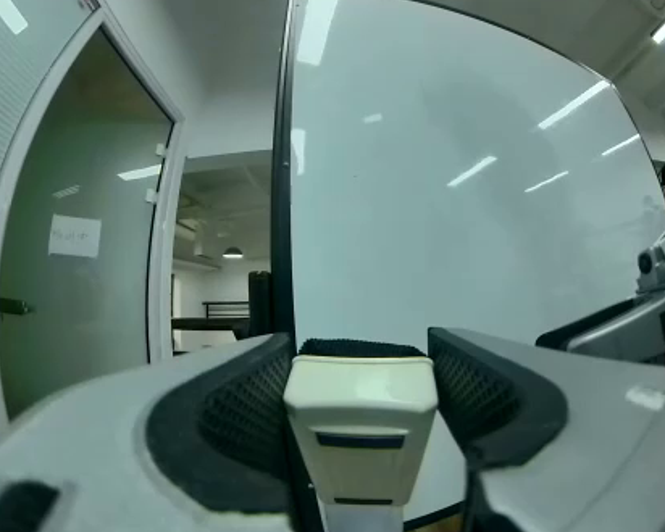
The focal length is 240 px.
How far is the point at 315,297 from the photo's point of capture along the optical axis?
0.237 m

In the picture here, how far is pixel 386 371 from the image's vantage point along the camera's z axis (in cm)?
8.0

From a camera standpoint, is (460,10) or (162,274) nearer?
(460,10)

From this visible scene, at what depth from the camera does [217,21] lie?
129.7 centimetres

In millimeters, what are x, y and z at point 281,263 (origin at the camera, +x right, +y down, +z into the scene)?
(-49, -2, 234)

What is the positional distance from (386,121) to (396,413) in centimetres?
30.5

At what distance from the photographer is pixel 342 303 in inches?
9.39

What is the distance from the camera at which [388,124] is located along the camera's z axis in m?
0.266

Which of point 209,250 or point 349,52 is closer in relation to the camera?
point 349,52

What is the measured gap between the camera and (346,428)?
7.2 cm

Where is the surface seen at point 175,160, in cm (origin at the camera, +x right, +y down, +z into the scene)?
(-113.2, -70.0, 146.5)

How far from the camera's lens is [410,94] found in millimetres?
276

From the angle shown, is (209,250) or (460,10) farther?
(209,250)

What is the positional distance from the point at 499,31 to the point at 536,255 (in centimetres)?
57.0

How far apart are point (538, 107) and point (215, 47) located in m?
2.443

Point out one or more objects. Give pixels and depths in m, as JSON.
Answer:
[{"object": "eraser", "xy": [359, 429], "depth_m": 0.071}]

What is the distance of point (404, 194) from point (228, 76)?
2296mm

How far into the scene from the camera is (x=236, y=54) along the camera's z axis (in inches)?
61.81
